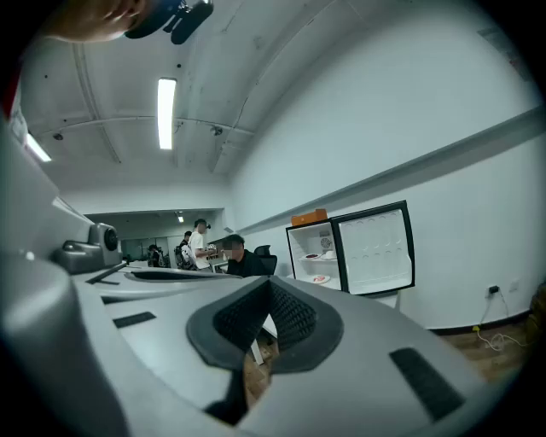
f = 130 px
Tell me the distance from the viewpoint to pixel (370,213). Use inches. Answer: 22.5
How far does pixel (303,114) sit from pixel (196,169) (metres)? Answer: 2.943
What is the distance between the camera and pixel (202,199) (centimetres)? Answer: 299.6
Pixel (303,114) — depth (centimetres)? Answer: 130.7
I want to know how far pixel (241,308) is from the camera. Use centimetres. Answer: 7.4
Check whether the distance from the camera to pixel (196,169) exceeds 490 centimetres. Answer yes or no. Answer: no
